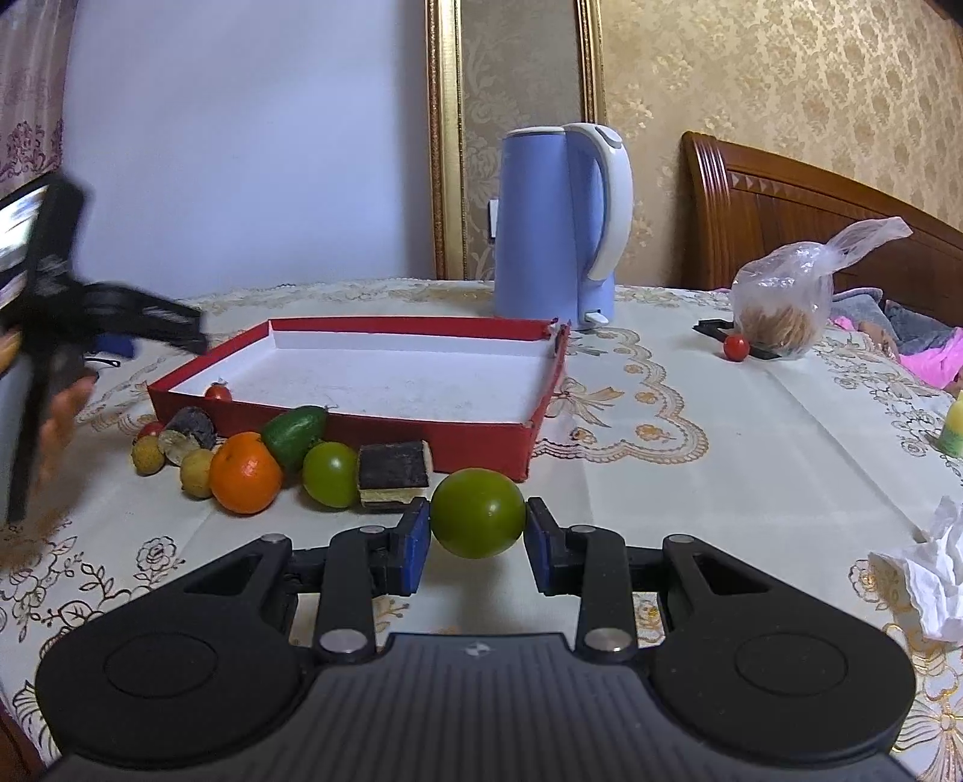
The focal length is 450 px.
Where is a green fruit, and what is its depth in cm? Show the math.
Location: (476, 511)
Edges: (477, 468), (477, 558)
Apparent span = 558 - 468 = 90 px
True span ≈ 2.8 cm
Distance = focal length · true span / apparent span = 450 · 2.8 / 90 = 14.0 cm
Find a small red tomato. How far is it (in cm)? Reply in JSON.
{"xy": [737, 346], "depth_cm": 38.7}
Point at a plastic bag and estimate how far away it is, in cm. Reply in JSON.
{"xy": [780, 297], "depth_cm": 35.6}
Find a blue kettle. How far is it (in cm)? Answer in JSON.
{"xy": [563, 226], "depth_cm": 44.3}
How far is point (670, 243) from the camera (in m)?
1.030
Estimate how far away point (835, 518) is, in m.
0.183
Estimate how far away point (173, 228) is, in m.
0.983
